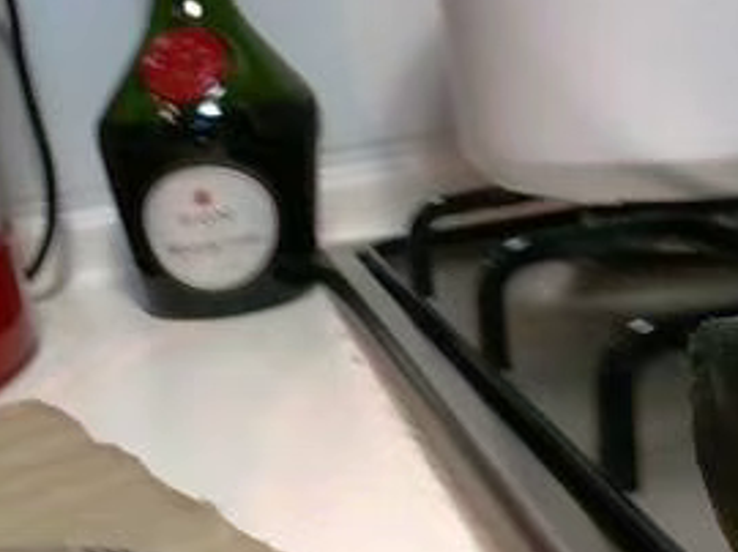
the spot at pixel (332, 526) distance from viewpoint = 29.5 cm
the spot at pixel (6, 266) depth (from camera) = 42.8 cm
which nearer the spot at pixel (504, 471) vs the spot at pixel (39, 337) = the spot at pixel (504, 471)
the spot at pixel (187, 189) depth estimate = 47.2 cm
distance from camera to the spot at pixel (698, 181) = 36.7 cm
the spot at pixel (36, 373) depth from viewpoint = 44.9 cm
